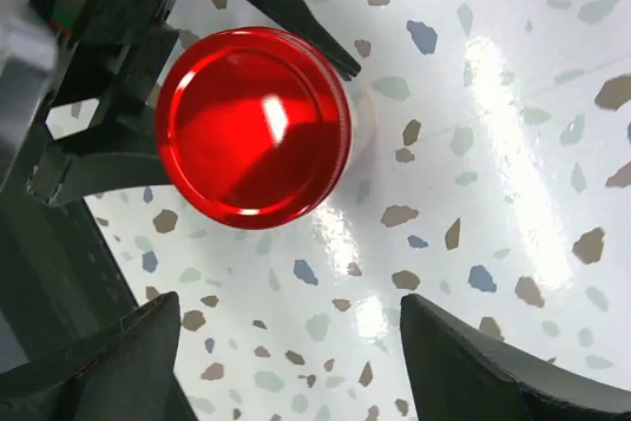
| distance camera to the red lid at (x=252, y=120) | 144 millimeters. |
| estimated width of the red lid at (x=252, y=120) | 63 millimeters. |
